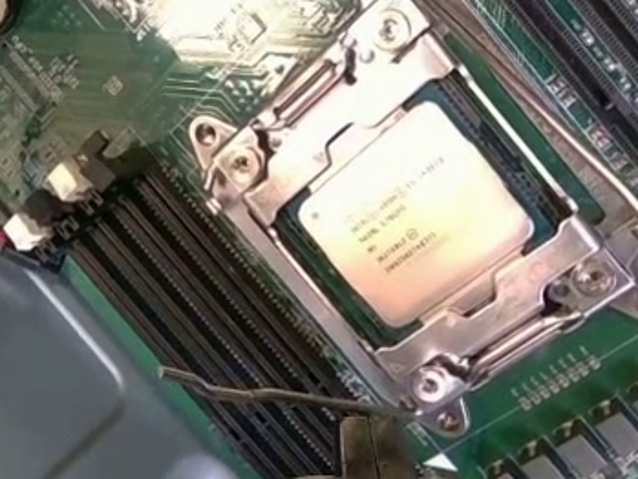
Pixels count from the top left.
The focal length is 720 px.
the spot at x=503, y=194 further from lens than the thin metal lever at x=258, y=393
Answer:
No.
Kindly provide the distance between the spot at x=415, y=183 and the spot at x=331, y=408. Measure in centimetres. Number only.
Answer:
6.7
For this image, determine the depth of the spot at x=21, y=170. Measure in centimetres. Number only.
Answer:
19.8
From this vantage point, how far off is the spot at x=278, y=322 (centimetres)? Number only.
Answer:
18.7
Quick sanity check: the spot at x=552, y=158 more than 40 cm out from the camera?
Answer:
No.
